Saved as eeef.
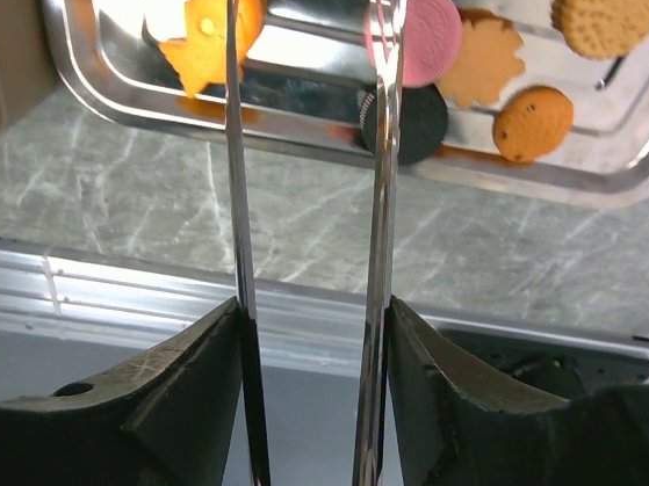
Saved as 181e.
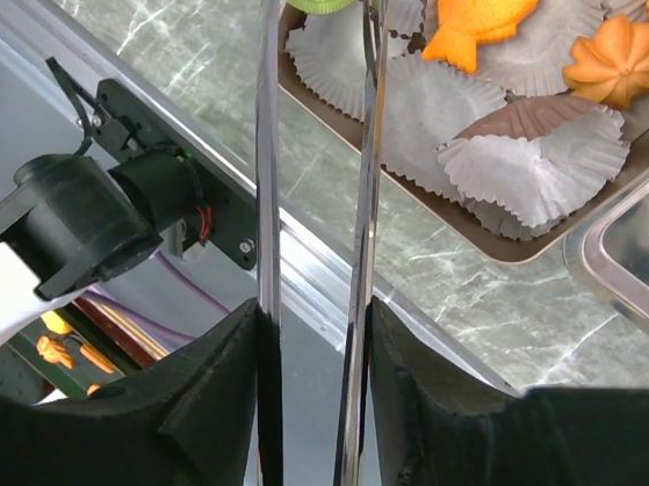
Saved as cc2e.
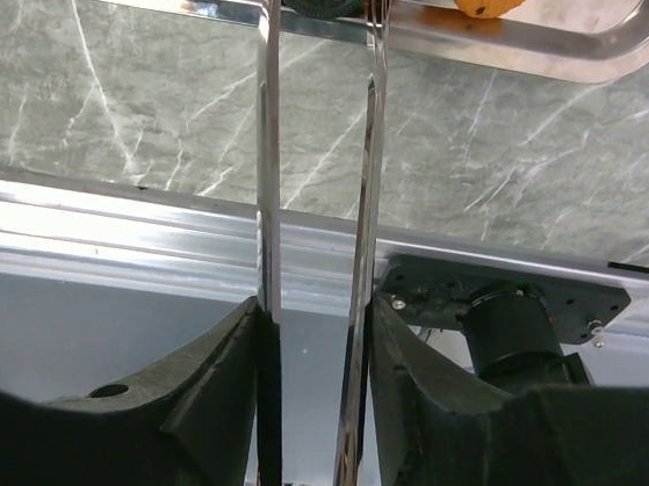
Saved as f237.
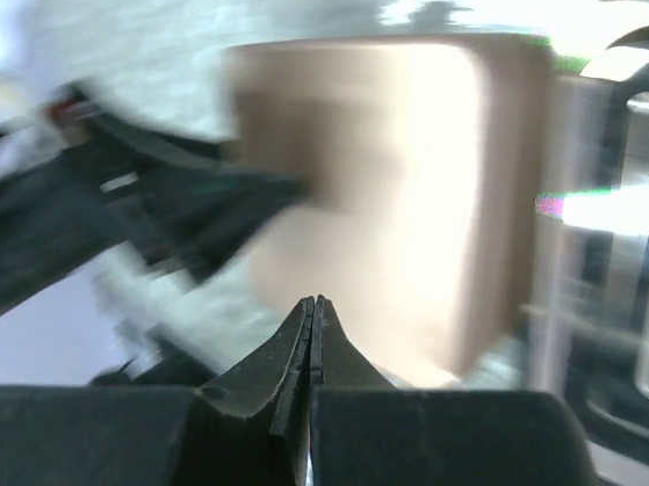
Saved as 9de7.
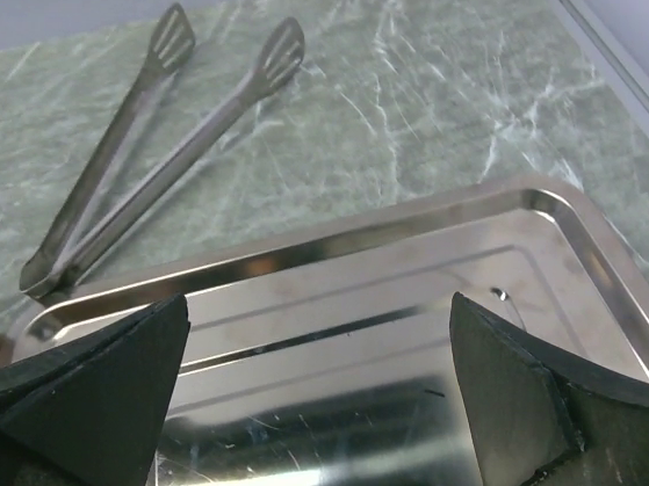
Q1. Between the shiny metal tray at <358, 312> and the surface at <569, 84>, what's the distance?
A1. 23.6cm

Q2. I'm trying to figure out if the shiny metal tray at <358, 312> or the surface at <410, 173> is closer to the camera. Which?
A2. the shiny metal tray at <358, 312>

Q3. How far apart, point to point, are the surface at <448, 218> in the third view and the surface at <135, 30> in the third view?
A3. 21.1cm

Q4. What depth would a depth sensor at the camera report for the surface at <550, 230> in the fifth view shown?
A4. 26.3cm

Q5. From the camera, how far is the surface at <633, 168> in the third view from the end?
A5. 27.7cm

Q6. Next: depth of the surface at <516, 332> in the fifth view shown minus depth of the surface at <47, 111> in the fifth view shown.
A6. -29.0cm

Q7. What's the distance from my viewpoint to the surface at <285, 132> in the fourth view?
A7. 27.3cm

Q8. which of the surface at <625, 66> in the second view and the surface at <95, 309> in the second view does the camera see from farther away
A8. the surface at <95, 309> in the second view

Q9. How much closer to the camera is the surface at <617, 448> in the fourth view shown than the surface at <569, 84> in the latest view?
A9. 7.4cm

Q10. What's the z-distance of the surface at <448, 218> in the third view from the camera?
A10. 30.5cm

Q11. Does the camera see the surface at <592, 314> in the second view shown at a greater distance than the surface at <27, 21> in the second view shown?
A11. no

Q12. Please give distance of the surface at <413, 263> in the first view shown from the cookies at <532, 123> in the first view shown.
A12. 12.3cm

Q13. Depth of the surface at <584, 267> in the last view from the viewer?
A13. 24.7cm

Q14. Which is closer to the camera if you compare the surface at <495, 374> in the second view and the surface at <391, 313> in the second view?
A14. the surface at <391, 313> in the second view

